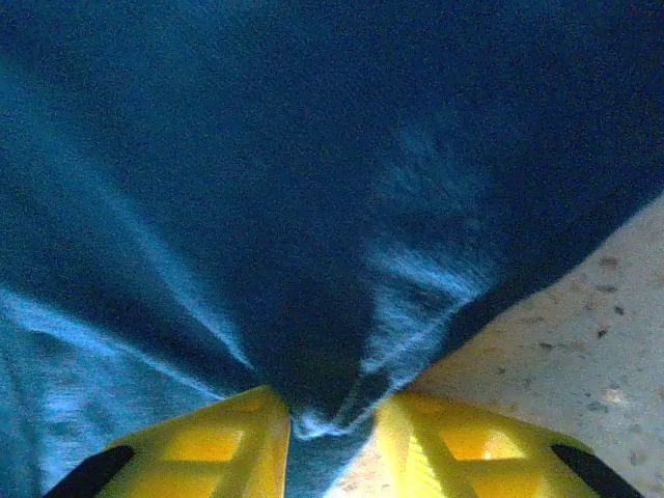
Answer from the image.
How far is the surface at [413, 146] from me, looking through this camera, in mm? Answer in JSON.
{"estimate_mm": 66}

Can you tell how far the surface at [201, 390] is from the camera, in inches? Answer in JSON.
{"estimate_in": 4.0}

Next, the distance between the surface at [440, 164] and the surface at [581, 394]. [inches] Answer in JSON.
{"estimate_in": 1.8}

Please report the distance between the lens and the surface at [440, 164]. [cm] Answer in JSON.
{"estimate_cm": 6.5}

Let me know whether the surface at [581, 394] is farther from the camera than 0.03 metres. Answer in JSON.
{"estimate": true}

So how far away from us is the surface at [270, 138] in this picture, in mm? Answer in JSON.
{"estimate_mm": 75}

